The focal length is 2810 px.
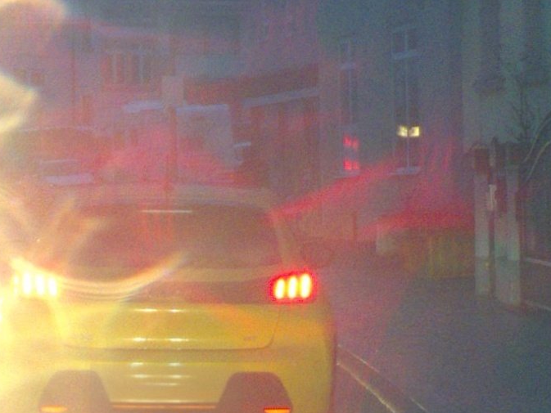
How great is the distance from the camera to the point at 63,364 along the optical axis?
516 inches

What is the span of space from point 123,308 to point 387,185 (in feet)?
116

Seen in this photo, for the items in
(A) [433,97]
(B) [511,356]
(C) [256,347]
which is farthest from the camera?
(A) [433,97]

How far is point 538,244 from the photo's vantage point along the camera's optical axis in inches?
1078

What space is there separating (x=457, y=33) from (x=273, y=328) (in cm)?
3163

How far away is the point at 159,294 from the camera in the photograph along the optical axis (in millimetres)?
13109

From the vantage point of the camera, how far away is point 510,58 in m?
36.1

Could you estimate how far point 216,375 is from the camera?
13.1m

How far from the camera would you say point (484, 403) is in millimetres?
17483

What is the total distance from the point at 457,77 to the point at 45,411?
31.9 meters

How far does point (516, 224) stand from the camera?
2937cm

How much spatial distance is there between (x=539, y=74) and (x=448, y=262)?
268cm

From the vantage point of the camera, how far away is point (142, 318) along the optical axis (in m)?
13.1

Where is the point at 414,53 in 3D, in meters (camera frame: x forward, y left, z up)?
(46.99, -2.32, 2.55)

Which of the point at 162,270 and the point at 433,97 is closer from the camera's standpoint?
the point at 162,270

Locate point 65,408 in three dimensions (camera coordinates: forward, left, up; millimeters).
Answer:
(13020, 977, -934)

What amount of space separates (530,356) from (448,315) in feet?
19.3

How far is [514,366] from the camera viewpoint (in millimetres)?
20187

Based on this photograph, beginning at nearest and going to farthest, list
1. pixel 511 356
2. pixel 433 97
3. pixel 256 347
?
pixel 256 347 < pixel 511 356 < pixel 433 97

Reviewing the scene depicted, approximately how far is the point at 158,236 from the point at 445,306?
49.0ft

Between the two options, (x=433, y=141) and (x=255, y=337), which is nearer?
(x=255, y=337)

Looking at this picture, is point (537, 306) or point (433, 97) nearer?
point (537, 306)

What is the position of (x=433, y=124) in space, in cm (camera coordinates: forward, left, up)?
(4609, -259, 134)
